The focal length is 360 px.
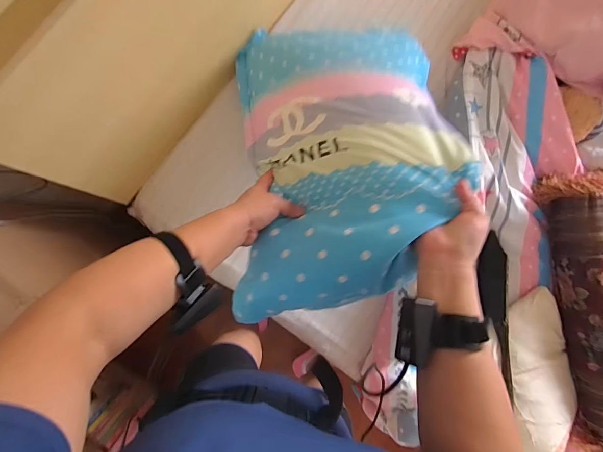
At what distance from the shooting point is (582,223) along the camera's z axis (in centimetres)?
77.4

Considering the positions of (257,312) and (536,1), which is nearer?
(257,312)

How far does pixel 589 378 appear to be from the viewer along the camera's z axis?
0.78 metres

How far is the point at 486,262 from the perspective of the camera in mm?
811

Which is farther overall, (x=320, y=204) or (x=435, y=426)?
(x=320, y=204)

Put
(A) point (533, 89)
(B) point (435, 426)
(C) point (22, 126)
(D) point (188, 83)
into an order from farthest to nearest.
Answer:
(A) point (533, 89)
(D) point (188, 83)
(C) point (22, 126)
(B) point (435, 426)

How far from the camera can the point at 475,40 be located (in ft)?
2.75

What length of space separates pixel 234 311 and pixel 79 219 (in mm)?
603

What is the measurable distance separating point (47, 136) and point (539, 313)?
3.284ft

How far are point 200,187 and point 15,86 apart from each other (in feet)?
1.43

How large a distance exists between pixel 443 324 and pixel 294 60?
1.735 ft

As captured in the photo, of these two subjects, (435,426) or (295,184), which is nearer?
(435,426)

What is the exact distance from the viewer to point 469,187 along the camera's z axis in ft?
1.43

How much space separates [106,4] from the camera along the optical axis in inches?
18.98

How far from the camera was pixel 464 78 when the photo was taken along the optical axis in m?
0.83

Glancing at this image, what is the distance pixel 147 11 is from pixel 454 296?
0.59 metres

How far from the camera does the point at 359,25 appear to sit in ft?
2.81

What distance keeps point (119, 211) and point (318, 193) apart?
27.99 inches

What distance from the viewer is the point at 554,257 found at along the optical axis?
83.8 centimetres

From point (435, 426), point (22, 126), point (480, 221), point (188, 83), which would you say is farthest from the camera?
point (188, 83)

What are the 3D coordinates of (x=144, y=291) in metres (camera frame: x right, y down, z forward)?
(-0.151, 0.063, 0.343)

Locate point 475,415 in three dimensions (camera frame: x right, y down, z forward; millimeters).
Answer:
(171, 186, 351)

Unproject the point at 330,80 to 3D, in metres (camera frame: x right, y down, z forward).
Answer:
(0.050, -0.250, 0.613)
